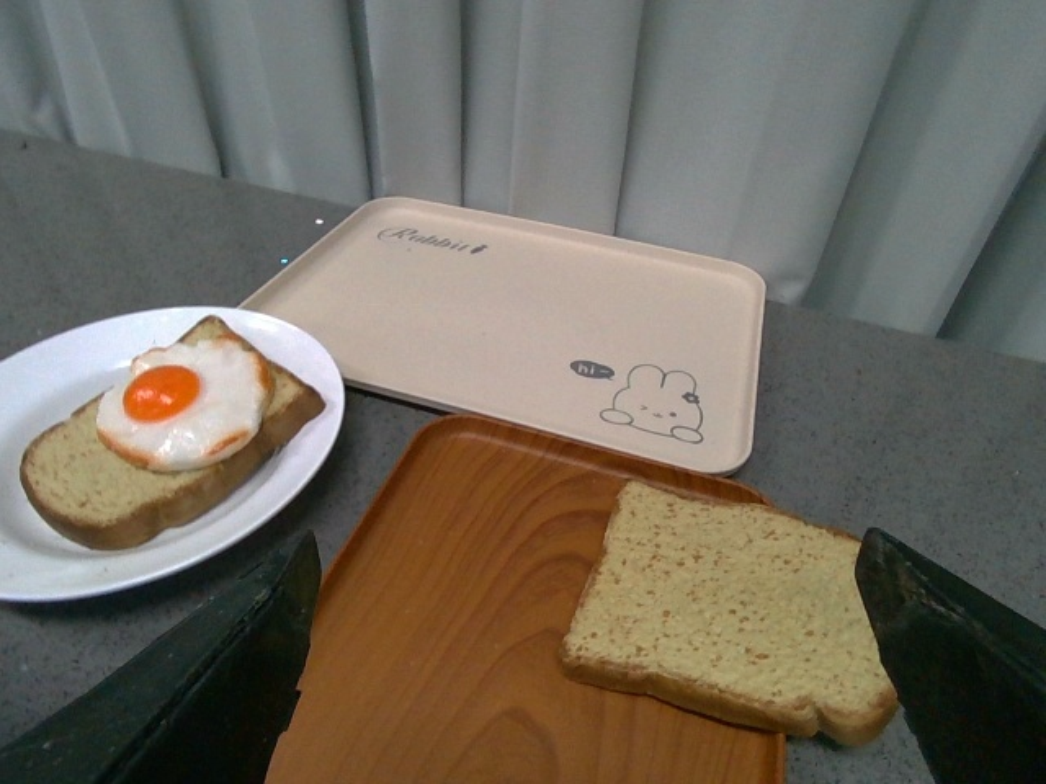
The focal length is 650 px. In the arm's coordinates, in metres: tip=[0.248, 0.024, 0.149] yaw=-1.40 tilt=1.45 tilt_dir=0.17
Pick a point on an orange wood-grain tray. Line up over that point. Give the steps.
Orange wood-grain tray: pixel (458, 619)
Going straight down, the gripper lands: below the image
Gap right in the image ≈ -0.032 m
Gap up in the image ≈ 0.123 m
Image right, in the arm's axes = (cos(yaw), sin(yaw)) = (cos(-1.40), sin(-1.40)) = (0.170, -0.985)
Image up, in the arm's axes = (-sin(yaw), cos(yaw)) = (0.985, 0.170)
Move = gap right × image right + gap up × image up = -0.032 × (0.170, -0.985) + 0.123 × (0.985, 0.170) = (0.116, 0.052) m
Goal = tip + move = (0.248, 0.024) + (0.116, 0.052) = (0.364, 0.076) m
Length of the move = √(0.116² + 0.052²) = 0.127 m
Lined up before the move (within 0.02 m)? 0.127 ≥ 0.02, so no
